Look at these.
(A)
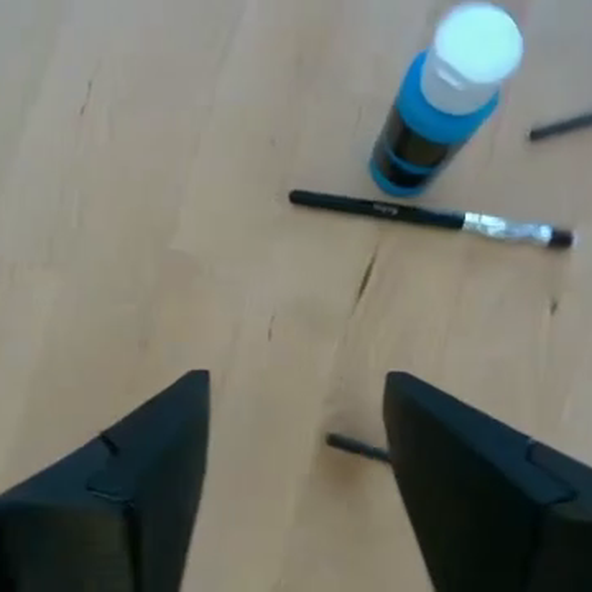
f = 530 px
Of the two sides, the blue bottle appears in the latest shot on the right.
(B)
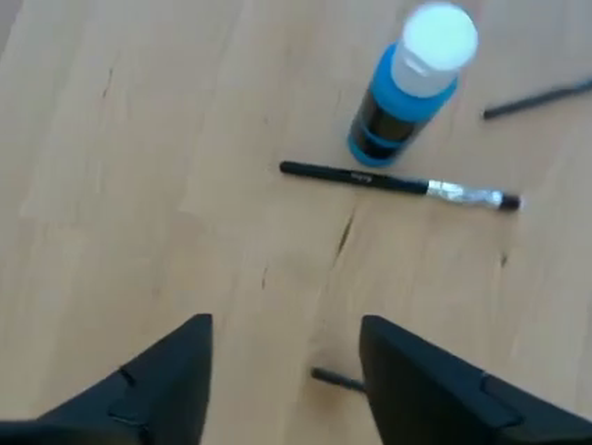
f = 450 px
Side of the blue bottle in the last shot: right.
